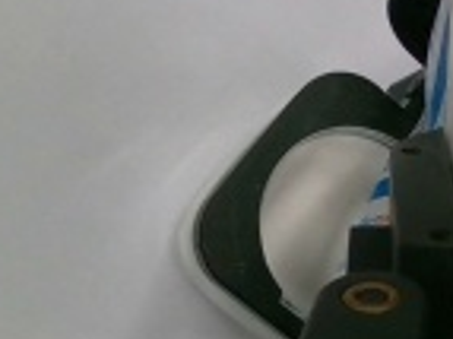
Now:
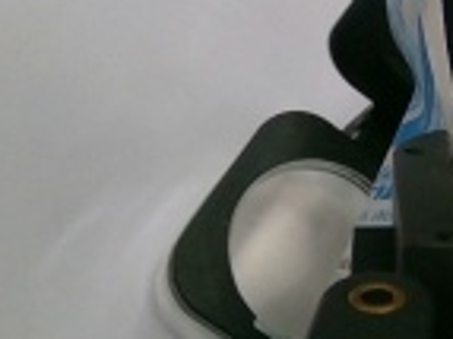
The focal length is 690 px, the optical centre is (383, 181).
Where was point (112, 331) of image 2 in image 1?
[132, 277]
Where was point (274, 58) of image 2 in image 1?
[321, 2]
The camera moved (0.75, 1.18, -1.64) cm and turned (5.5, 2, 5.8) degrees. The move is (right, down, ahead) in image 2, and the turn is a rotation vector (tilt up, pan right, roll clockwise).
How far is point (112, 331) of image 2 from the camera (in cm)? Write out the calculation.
In image 1: (132, 277)
Lens distortion: small
Corrected for the turn = (132, 277) rotated by (-5.5, -2, -5.8) degrees = (114, 375)
Disparity in y = 375 - 331 = 44 px
Pixels from centre = 375 - 181 = 194 px
Depth = (focal length * move down - pixels from centre * move ahead) / disparity = (690 * 1.18 - 194 * (-1.64)) / 44 = (814.2 - (-318.16)) / 44 = 1132.36 / 44 = 25.7 cm
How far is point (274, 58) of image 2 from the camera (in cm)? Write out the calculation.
In image 1: (321, 2)
Lens distortion: small
Corrected for the turn = (321, 2) rotated by (-5.5, -2, -5.8) degrees = (284, 79)
Disparity in y = 79 - 58 = 21 px
Pixels from centre = 79 - 181 = -102 px
Depth = (focal length * move down - pixels from centre * move ahead) / disparity = (690 * 1.18 - (-102) * (-1.64)) / 21 = (814.2 - 167.28) / 21 = 646.92 / 21 = 30.8 cm
